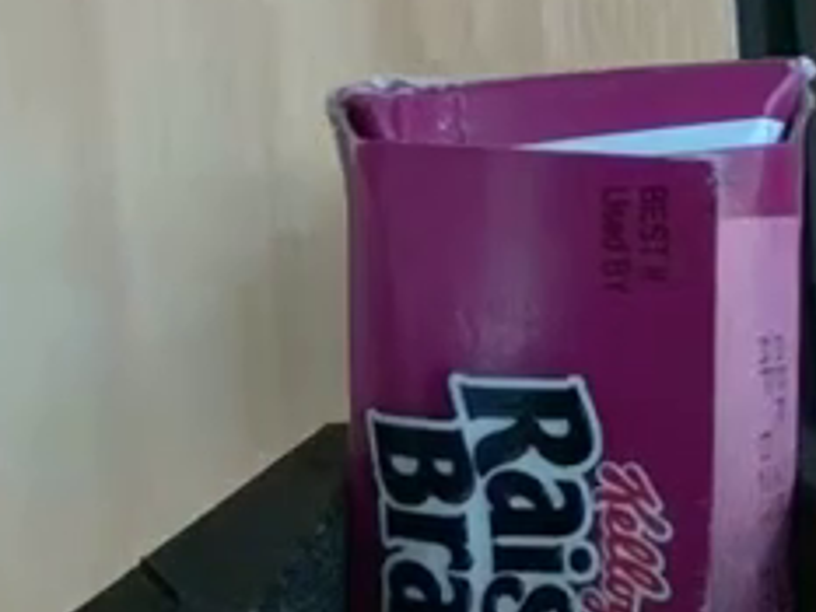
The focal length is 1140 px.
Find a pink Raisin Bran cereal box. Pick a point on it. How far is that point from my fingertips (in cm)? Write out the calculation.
Where the fingertips would meet: at (585, 486), depth ≈ 10.9 cm
Pink Raisin Bran cereal box: at (572, 197), depth ≈ 8.1 cm
Ahead = object depth − fingertip depth = 8.1 − 10.9 = -2.8 cm
Right of the fingertips ≈ -0.4 cm
Down from the fingertips ≈ -2.5 cm
Total distance = √(ahead² + right² + down²) = √((-2.8)² + (-0.4)² + (-2.5)²) = 3.8 cm
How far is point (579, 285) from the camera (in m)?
0.081
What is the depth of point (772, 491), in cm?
8.6
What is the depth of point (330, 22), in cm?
21.0
